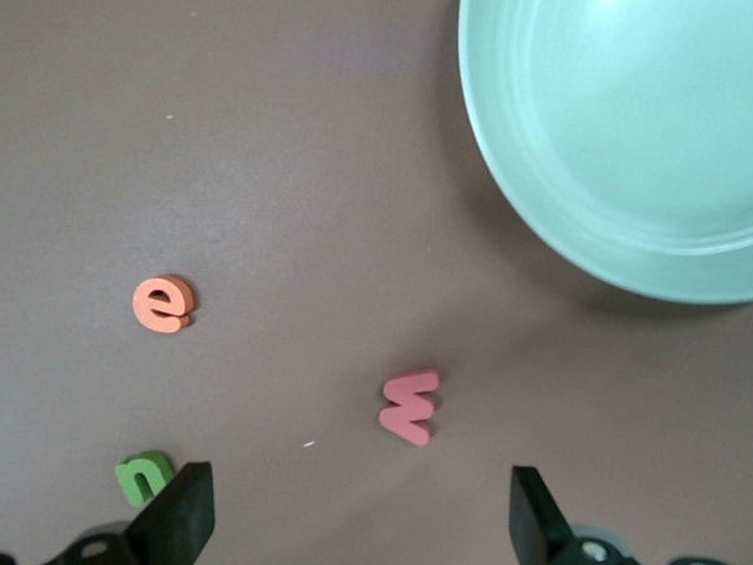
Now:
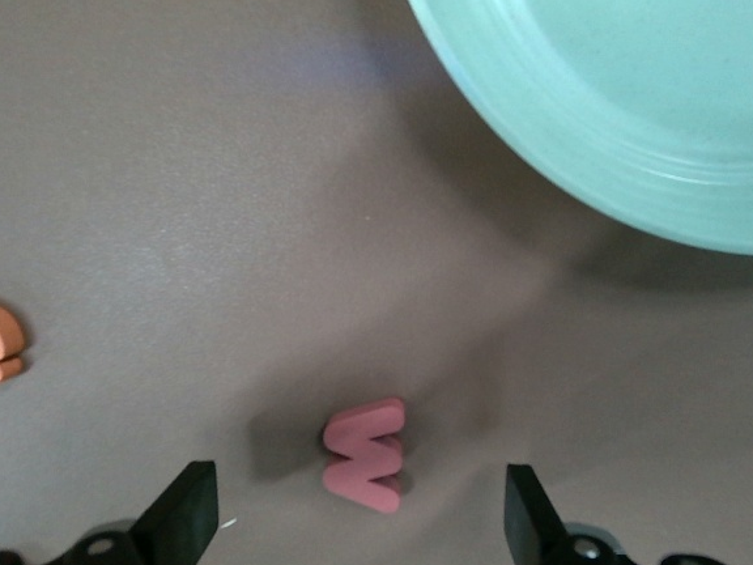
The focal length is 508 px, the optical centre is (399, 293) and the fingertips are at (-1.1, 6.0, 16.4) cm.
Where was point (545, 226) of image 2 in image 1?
[550, 268]
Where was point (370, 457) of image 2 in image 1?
[412, 406]
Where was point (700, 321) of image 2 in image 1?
[653, 341]
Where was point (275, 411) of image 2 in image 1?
[353, 368]
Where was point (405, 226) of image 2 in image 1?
[453, 257]
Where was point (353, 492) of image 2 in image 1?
[398, 428]
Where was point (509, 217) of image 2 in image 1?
[524, 259]
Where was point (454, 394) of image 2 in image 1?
[474, 370]
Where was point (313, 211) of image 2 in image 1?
[393, 241]
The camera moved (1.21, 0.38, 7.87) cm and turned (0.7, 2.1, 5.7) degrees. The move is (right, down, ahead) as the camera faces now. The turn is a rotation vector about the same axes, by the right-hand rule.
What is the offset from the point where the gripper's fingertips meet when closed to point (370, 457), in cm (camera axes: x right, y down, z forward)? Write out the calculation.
Same point in image 1: (412, 406)
Lens distortion: small
Corrected for the turn = (412, 406) rotated by (-0.7, -2.1, -5.7) degrees = (405, 412)
Parallax in y = 412 - 457 = -45 px
Pixels from centre = 412 - 293 = 119 px
Depth = (focal length × move down - pixels from centre × move ahead) / parallax = (508 × 0.38 - 119 × 7.87) / (-45) = (193.04 - 936.53) / (-45) = -743.49 / (-45) = 16.5 cm
Right of the camera = (x - centre x) × depth / focal length = (370 - 399) × 16.5 / 508 = -0.9 cm
Down from the camera = (y - centre y) × depth / focal length = (457 - 293) × 16.5 / 508 = 5.3 cm
Offset = (right, down, depth) - fingertips = (-0.9, 5.3, 16.5) - (-1.1, 6.0, 16.4) = (0.2, -0.7, 0.1) cm
Between the fingers? yes
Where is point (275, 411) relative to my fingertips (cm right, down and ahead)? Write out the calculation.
Same point in image 1: (353, 368)
Lens distortion: small
Corrected for the turn = (353, 368) rotated by (-0.7, -2.1, -5.7) degrees = (342, 380)
Parallax in x = 342 - 275 = 67 px
Pixels from centre = 342 - 399 = -57 px
Depth = (focal length × move right - pixels from centre × move ahead) / parallax = (508 × 1.21 - (-57) × 7.87) / 67 = (614.68 - (-448.59)) / 67 = 1063.27 / 67 = 15.9 cm
Right of the camera = (x - centre x) × depth / focal length = (275 - 399) × 15.9 / 508 = -3.9 cm
Down from the camera = (y - centre y) × depth / focal length = (411 - 293) × 15.9 / 508 = 3.7 cm
Offset = (right, down, depth) - fingertips = (-3.9, 3.7, 15.9) - (-1.1, 6.0, 16.4) = (-2.8, -2.3, -0.5) cm
Between the fingers? no
